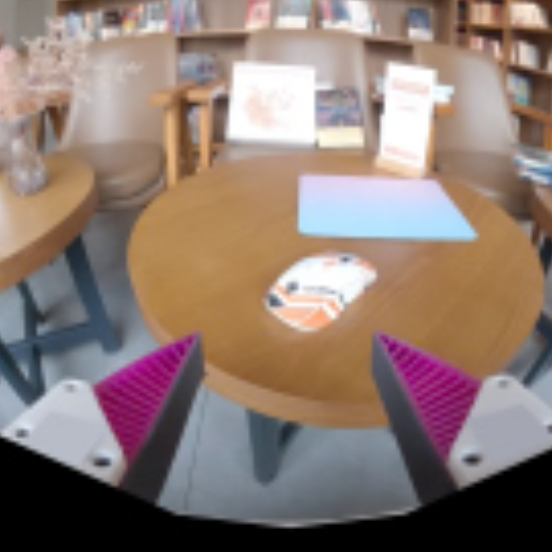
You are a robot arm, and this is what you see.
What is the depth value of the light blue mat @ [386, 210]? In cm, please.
approx. 52 cm

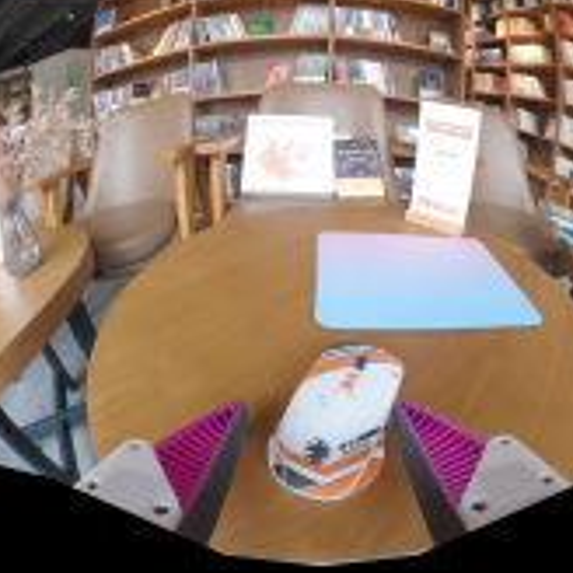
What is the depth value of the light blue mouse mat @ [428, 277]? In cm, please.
approx. 33 cm

